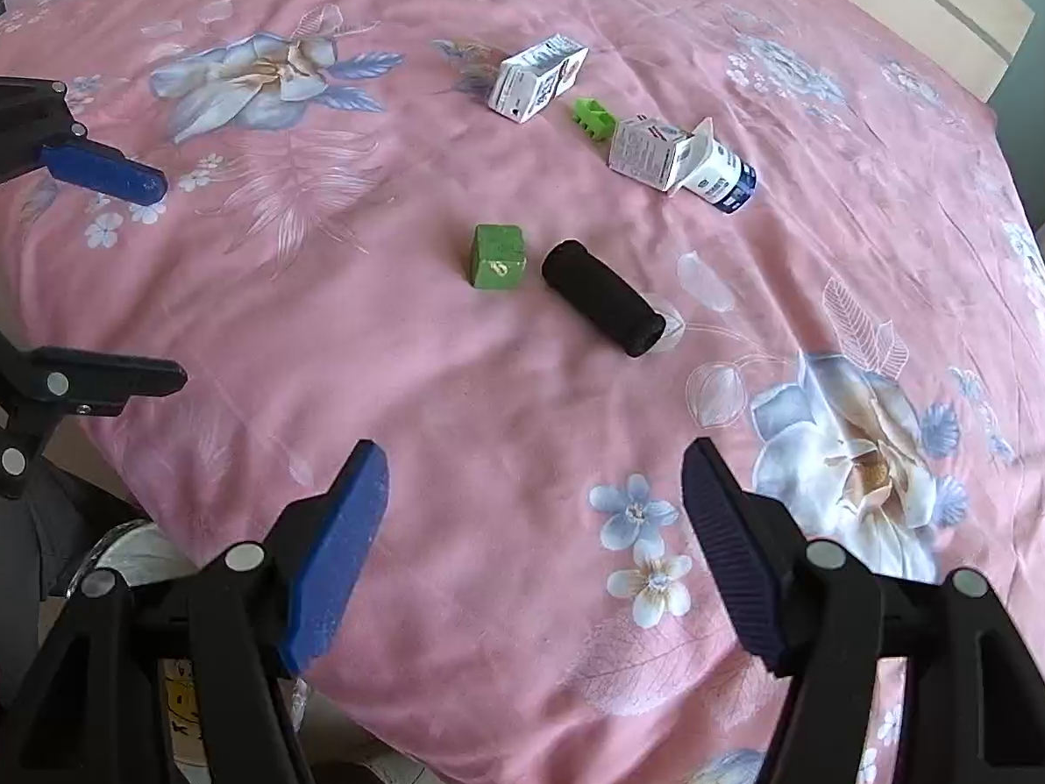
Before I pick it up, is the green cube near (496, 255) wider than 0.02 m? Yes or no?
Yes
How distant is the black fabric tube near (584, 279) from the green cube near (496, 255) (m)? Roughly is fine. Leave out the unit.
0.06
